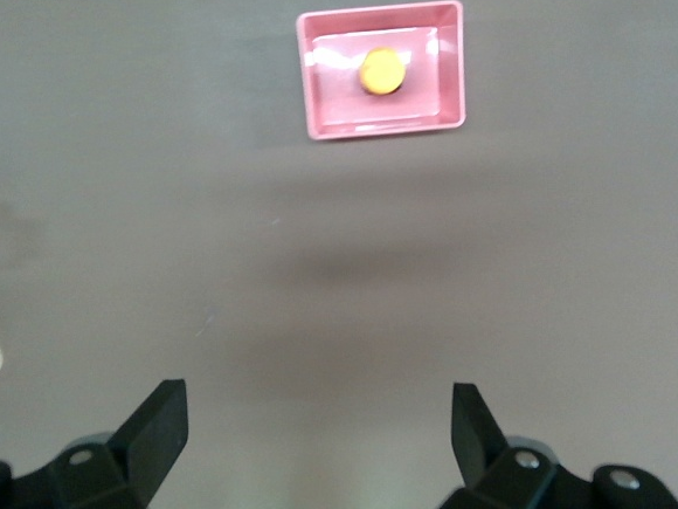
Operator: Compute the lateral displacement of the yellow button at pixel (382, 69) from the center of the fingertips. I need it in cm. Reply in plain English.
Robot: The side-to-side move that centers the gripper on the yellow button at pixel (382, 69) is 3.9cm right.
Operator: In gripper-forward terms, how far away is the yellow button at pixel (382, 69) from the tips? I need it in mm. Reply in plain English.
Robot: Along the gripper's pointing direction, the yellow button at pixel (382, 69) lies ahead of the fingertips by 251mm.
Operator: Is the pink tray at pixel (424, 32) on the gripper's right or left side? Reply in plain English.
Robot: In the photo, the pink tray at pixel (424, 32) is found to the right of the gripper.
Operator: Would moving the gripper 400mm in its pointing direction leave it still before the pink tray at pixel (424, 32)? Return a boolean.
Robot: false
